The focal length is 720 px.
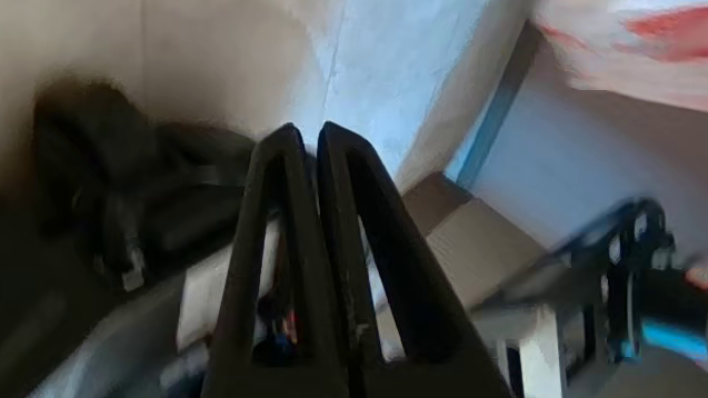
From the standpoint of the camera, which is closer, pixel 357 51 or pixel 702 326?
pixel 702 326

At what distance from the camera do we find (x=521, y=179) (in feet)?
5.058

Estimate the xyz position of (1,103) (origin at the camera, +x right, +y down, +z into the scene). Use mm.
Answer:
(-303, -82, 583)

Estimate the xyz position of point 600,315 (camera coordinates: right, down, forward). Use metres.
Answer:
(0.215, 0.103, 0.680)

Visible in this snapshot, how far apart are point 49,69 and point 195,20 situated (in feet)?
0.538

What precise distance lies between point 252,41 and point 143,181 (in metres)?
0.287

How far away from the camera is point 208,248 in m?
0.514

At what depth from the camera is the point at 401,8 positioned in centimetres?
101.2

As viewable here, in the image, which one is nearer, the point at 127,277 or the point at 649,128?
the point at 127,277

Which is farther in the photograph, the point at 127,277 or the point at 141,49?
the point at 141,49

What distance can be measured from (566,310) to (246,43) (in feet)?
1.399

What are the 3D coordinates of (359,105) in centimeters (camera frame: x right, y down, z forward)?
(0.4, -14.2, 109.6)

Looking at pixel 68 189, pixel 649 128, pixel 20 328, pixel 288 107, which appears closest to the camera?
pixel 20 328

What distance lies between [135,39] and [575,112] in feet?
3.224

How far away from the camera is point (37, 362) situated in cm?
46.0

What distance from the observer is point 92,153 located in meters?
0.566

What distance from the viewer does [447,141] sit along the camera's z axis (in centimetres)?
149.5

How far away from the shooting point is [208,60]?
0.758m

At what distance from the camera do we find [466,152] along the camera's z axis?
1606 millimetres

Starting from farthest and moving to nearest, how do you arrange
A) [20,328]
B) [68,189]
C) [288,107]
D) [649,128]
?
[649,128] → [288,107] → [68,189] → [20,328]

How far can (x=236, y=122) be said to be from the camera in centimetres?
87.3

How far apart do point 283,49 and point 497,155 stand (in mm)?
810

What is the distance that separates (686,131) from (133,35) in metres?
0.985
